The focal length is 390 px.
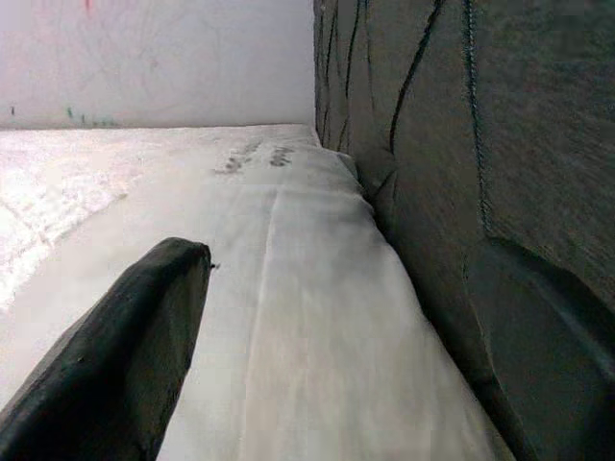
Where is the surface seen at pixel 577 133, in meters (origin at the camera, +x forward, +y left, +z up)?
(0.133, -0.091, 0.031)

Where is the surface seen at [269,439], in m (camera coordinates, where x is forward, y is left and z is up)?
(0.142, 0.014, -0.077)

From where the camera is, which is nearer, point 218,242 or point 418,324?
point 418,324

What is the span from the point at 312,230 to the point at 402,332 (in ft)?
0.334

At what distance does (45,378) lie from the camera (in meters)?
0.054

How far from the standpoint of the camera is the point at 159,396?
72 millimetres

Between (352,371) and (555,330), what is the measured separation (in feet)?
0.364

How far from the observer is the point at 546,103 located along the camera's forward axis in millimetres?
147

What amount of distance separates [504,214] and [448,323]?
0.094 meters

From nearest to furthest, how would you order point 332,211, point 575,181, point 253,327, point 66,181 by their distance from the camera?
1. point 575,181
2. point 253,327
3. point 332,211
4. point 66,181

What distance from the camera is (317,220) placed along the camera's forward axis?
28.6 centimetres

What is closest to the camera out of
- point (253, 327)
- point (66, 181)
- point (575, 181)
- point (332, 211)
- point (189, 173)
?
point (575, 181)

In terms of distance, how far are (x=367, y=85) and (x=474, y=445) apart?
1.342 feet

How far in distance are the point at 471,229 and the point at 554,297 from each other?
0.482 feet

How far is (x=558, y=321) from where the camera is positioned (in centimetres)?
6.6

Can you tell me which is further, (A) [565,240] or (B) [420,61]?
(B) [420,61]

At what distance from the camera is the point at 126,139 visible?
1175 millimetres

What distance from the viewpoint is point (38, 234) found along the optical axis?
605 millimetres

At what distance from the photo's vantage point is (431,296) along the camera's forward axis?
0.879ft

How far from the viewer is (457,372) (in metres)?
0.184

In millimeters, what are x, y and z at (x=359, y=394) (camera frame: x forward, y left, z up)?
(157, -20, -67)

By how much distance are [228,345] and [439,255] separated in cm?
14.7

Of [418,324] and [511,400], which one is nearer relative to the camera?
[511,400]
